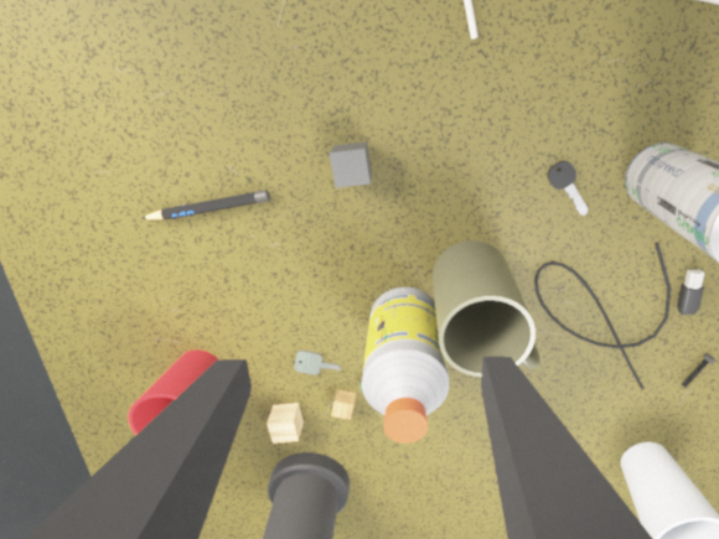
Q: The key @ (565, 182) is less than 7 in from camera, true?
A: nope
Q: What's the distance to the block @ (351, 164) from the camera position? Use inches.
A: approx. 14.8 in
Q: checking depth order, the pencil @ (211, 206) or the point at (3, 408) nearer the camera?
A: the pencil @ (211, 206)
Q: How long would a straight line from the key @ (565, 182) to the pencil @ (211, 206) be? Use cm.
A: approx. 29.7 cm
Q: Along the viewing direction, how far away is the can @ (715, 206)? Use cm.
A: approx. 26.9 cm
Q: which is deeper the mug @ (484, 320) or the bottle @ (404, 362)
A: the mug
